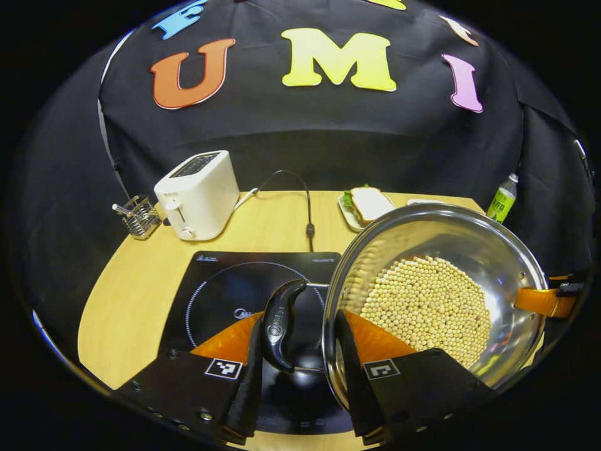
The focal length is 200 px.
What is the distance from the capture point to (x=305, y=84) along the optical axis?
1.416ft

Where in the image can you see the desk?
(123,313)

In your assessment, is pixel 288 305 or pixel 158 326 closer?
pixel 288 305

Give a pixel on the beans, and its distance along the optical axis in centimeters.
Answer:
(427, 300), 17.2 centimeters

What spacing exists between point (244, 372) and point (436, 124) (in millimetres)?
770

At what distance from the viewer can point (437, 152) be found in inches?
20.90

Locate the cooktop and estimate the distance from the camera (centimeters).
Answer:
(223,294), 24.7 centimeters

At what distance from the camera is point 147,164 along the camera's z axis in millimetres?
534

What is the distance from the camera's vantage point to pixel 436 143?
511 millimetres

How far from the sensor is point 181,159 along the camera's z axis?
1.773ft

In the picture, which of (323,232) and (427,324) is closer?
(427,324)

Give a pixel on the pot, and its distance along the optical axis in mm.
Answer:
[442, 250], 207 mm

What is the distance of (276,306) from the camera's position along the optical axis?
0.426 feet

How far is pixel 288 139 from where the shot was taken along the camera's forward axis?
1.755ft

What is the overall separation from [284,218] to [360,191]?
0.203m

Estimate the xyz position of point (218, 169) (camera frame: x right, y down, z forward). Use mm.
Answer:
(-180, -139, 398)

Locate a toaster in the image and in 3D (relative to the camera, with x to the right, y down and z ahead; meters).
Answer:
(196, 194), at (-0.194, -0.066, 0.334)

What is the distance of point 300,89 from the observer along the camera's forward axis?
441 millimetres

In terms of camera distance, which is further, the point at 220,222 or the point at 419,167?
the point at 419,167

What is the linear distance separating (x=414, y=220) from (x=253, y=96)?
54.9 centimetres

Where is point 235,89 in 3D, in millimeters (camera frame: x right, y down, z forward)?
(-194, -445, 425)

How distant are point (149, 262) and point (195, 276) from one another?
0.191 metres
